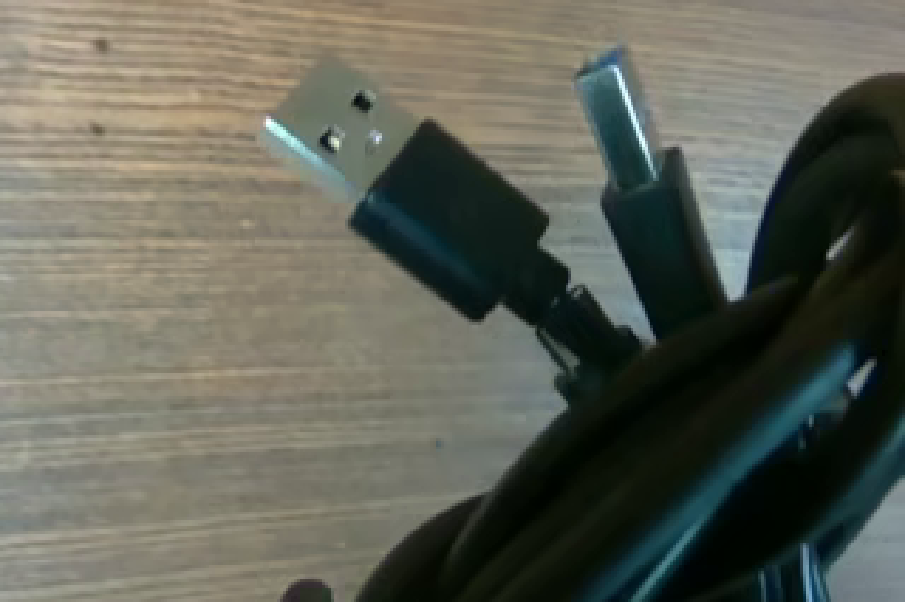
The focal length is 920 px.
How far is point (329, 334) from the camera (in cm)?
22.3
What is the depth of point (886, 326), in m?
0.072
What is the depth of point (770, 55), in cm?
26.1
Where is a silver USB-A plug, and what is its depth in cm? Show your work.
Pixel: (337, 131)
Opposite edges: (292, 93), (383, 166)
Size in the image = sqrt((383 - 292)^2 + (166 - 93)^2) = 117 px
Physical size ≈ 1.3 cm
Depth = focal length * physical size / size in the image = 920 * 1.3 / 117 = 10.2 cm
